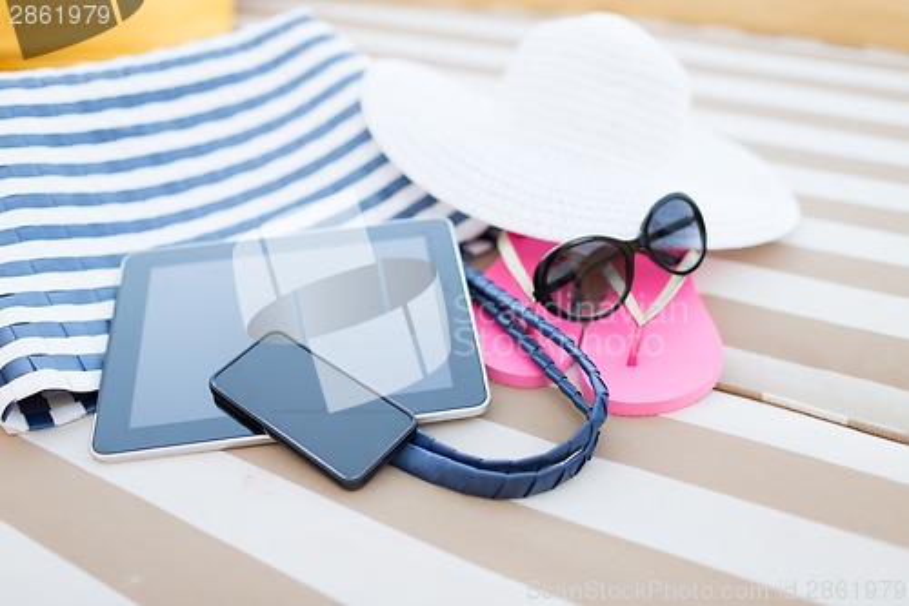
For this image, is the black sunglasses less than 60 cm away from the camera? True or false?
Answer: False
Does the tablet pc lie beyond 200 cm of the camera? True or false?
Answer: False
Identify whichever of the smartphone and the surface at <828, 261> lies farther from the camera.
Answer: The surface at <828, 261>
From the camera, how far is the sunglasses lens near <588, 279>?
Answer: Around 76.0 cm
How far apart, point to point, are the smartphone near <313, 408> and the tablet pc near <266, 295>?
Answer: Around 10.4 cm
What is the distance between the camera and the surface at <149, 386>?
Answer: Around 69.8 cm
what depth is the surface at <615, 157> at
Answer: Around 81.1 cm
